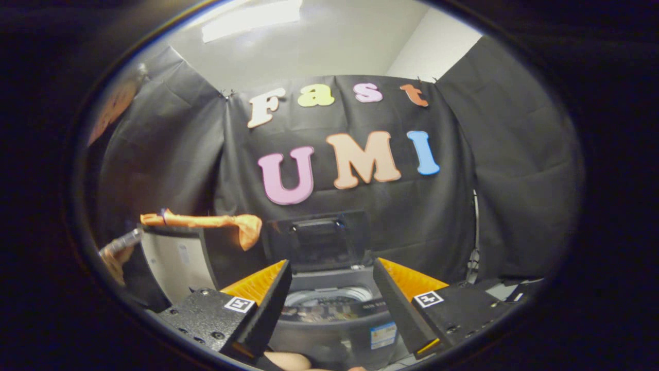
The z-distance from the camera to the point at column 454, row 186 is 77.1 centimeters.
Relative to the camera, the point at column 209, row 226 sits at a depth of 26.5 centimeters.
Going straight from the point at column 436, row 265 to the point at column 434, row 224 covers 28.4 centimeters.
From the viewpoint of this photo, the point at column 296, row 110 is 86.1 centimeters away.
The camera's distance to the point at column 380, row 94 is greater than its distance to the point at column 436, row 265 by 11.6 centimeters.
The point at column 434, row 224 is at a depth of 76.3 centimeters.
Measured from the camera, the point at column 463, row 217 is 76.2 centimeters away.
